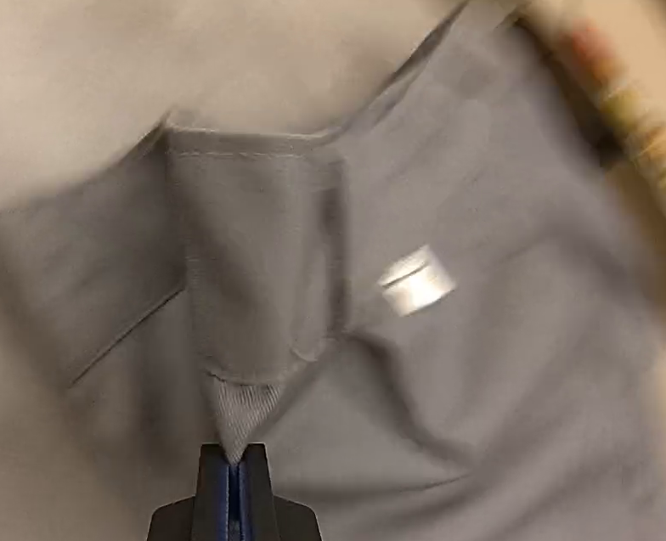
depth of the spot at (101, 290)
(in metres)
0.17 metres

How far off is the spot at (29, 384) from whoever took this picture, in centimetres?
14 centimetres

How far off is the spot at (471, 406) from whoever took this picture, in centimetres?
23 centimetres

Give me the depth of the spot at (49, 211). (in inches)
7 inches

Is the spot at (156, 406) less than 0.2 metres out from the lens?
yes

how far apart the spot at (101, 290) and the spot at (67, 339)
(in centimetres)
2 centimetres

